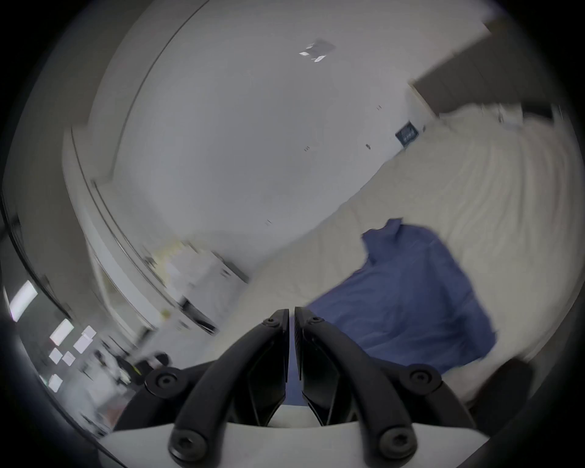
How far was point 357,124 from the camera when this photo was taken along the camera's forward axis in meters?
1.001

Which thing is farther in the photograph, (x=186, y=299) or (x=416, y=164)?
(x=186, y=299)

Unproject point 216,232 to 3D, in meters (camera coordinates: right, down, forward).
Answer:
(-0.749, -0.024, 1.602)

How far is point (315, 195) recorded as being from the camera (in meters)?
1.278

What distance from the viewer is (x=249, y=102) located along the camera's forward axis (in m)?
1.056

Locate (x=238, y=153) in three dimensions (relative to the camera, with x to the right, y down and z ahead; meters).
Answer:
(-0.435, -0.647, 1.243)

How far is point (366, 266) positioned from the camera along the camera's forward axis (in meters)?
0.476

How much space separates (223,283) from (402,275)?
1435 mm

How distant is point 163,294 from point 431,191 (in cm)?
246.1

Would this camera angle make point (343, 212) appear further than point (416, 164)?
Yes

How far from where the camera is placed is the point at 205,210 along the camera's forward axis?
5.001 ft

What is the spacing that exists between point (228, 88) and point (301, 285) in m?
1.538

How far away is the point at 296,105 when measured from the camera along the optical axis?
1023mm

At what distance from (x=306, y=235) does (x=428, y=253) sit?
93.3 centimetres

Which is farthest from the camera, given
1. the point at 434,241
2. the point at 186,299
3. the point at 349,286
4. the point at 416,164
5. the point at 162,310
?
the point at 162,310

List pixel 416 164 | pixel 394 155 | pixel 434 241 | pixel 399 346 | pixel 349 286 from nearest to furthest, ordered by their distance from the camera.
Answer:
1. pixel 399 346
2. pixel 434 241
3. pixel 349 286
4. pixel 416 164
5. pixel 394 155

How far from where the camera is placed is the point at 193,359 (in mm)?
815

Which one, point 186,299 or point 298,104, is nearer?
point 298,104

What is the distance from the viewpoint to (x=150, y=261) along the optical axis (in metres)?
1.330

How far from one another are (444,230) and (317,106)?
1.137 meters

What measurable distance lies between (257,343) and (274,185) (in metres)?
1.319

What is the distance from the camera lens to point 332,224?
100.0cm

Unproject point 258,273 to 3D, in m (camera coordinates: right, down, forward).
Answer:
(-0.284, 0.326, 1.411)
